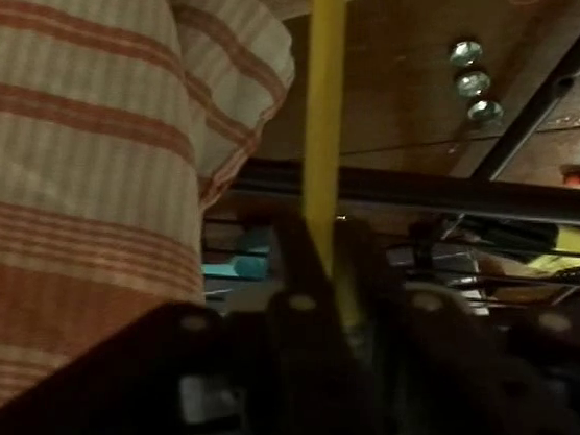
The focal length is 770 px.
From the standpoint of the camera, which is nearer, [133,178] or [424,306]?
[424,306]

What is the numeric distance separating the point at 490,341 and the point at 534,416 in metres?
0.025

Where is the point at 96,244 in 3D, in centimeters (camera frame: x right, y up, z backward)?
(-5.9, -0.8, -23.0)

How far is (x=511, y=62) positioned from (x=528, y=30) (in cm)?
2.8

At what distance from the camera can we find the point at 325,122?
17.0 centimetres

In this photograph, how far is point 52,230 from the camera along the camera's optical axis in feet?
0.739

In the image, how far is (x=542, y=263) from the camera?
677 mm

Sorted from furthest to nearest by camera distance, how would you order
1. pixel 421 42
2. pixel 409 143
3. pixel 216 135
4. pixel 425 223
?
pixel 425 223 → pixel 409 143 → pixel 421 42 → pixel 216 135

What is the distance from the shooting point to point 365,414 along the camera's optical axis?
0.313ft

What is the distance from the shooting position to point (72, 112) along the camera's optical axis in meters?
0.236

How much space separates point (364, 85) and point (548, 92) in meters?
0.106

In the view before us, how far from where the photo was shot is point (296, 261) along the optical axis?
0.482ft

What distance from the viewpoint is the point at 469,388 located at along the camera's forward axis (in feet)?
0.334

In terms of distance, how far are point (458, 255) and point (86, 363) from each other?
23.90 inches

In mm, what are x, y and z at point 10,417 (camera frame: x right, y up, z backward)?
(-35, -25, -94)

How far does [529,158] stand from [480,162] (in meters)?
0.033

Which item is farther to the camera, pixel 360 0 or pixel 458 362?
pixel 360 0

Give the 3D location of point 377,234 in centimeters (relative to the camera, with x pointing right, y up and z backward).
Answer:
(7.0, -1.3, -65.0)

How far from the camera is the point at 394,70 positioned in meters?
0.484

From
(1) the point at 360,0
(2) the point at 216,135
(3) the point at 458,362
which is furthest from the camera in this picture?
(1) the point at 360,0

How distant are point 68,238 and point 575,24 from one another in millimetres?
337

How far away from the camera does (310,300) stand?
0.130 meters

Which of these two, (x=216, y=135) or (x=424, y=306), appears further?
(x=216, y=135)
